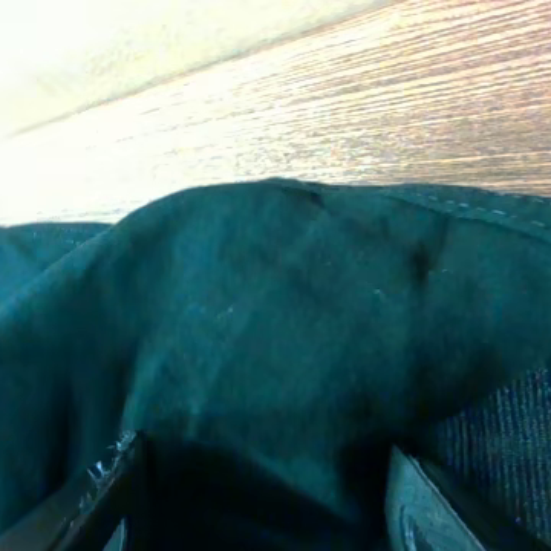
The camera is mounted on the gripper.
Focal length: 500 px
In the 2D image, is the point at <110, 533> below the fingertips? Yes.
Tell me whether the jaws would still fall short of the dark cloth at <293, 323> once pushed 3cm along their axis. No.
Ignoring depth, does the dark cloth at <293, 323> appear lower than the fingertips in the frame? No.
